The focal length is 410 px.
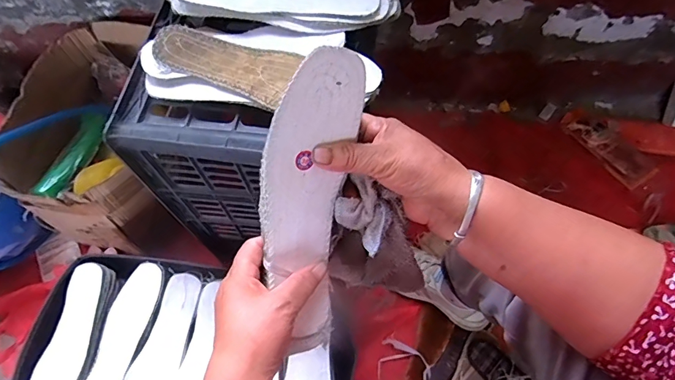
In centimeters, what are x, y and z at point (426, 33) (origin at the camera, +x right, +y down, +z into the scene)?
(18.3, -32.4, 84.7)

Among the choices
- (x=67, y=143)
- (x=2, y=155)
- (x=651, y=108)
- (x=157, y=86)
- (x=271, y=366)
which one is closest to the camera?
(x=271, y=366)

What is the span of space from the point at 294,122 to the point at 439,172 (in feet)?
0.372

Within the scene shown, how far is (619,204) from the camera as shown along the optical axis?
88.7 centimetres

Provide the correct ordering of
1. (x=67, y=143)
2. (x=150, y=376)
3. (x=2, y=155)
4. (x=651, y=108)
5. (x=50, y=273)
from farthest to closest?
(x=651, y=108) > (x=50, y=273) > (x=67, y=143) > (x=2, y=155) > (x=150, y=376)

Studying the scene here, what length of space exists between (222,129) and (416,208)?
0.238 meters

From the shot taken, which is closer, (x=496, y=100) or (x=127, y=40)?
(x=127, y=40)

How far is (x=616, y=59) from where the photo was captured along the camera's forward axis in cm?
90.3

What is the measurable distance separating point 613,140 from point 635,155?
0.185 ft

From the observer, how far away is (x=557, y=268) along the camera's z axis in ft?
0.995

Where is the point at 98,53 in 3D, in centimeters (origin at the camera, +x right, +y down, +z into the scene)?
(-48.7, -27.9, 83.2)

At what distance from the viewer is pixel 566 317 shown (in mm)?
313

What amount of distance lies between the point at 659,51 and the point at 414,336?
80.1 cm

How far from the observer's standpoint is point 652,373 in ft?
0.975

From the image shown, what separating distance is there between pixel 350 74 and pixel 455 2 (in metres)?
0.611

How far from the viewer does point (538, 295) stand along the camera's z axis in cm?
31.6

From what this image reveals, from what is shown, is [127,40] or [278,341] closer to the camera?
[278,341]

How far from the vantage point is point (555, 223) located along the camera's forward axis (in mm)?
306

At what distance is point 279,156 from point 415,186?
10.4cm

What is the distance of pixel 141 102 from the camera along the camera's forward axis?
1.508 feet

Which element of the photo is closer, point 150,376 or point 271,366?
point 271,366

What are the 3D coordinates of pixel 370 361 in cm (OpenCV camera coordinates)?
(6.2, 31.9, 75.9)

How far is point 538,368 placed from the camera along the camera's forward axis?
43.5 centimetres
